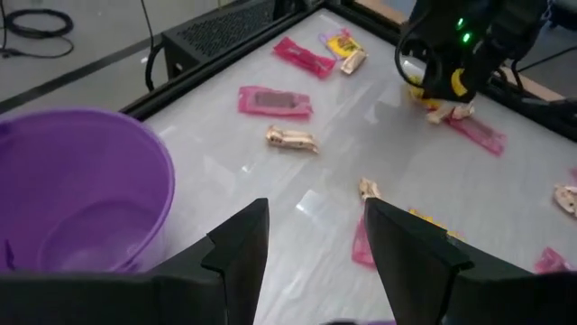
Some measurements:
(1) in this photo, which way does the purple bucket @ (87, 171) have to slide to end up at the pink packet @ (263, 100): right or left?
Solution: right
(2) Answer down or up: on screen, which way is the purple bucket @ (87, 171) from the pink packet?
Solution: down
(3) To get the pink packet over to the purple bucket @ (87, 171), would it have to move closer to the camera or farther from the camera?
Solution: closer
